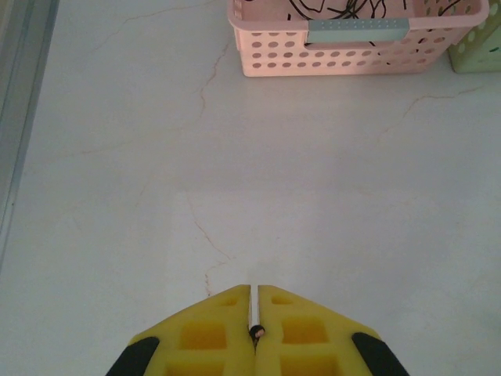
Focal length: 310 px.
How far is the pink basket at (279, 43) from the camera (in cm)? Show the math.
True size ≈ 19.5 cm
Edge pixels: (236, 38), (461, 38)
Apparent size = 461 - 236 = 225 px
Depth = focal length × true size / apparent size = 310 × 19.5 / 225 = 26.9 cm
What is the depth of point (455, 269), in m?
0.27
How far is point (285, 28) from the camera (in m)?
0.24
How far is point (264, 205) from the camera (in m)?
0.29
